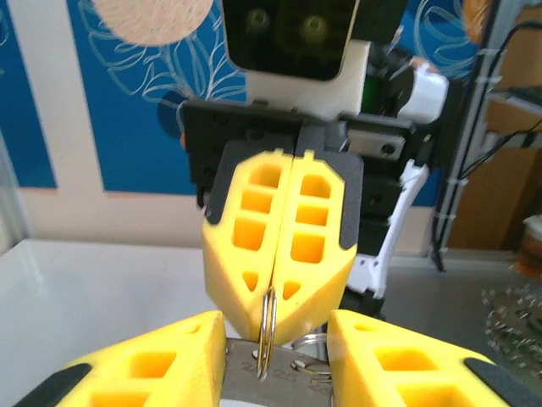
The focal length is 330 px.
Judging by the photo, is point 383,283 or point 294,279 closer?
point 294,279

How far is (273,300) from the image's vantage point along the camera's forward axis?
0.303ft

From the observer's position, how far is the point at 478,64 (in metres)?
0.614

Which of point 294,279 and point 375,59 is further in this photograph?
point 375,59

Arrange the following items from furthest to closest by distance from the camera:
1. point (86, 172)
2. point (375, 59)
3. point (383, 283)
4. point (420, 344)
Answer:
point (86, 172) > point (383, 283) > point (375, 59) > point (420, 344)

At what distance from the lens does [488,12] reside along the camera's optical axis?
58.6 cm

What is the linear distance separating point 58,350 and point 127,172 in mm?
385

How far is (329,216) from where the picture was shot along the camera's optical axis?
10.8 centimetres

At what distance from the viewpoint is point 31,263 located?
73.7 cm

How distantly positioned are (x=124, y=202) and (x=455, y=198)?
75.7 centimetres

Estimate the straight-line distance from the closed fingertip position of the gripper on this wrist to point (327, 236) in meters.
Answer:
0.031

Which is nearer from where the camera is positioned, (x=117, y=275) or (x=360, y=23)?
(x=360, y=23)

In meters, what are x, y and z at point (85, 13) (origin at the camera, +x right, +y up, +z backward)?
(-0.353, 0.359, -0.627)

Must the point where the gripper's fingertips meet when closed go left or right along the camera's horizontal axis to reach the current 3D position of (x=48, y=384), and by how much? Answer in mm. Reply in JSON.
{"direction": "left", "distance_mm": 41}

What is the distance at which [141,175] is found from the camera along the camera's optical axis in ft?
2.514

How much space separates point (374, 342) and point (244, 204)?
6.1 cm

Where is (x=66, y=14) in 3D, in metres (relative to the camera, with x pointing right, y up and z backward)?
(-0.392, 0.359, -0.630)

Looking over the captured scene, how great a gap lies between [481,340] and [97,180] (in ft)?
2.799

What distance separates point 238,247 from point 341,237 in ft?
0.110

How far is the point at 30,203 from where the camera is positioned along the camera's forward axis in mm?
814

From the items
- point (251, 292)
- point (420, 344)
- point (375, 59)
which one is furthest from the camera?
point (375, 59)

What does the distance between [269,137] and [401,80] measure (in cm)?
16.7

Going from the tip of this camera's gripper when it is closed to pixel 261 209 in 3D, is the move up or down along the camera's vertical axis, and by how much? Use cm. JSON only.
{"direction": "up", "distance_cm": 3.3}

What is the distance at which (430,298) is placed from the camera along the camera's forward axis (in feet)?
2.200

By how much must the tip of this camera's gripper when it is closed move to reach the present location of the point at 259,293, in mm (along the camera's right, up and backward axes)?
(-5, 9, -1)

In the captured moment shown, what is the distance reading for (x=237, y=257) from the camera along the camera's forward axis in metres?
0.100

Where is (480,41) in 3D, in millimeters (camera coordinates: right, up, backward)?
(386, 298, -608)
